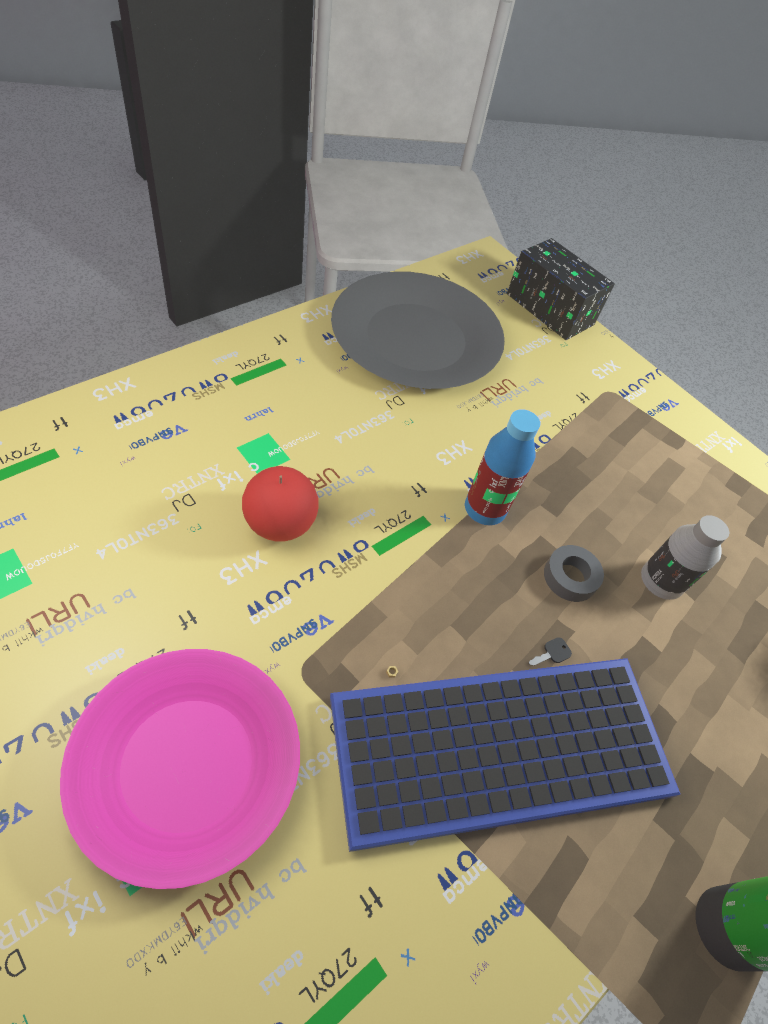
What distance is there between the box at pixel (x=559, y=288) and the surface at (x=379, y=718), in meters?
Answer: 0.652 metres
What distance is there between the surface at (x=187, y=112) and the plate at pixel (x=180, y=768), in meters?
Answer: 1.445 metres
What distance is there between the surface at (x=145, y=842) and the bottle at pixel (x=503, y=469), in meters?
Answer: 0.458 metres
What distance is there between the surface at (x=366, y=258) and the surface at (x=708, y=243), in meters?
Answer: 1.790 metres
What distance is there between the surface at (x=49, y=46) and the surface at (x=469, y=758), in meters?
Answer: 2.993 metres
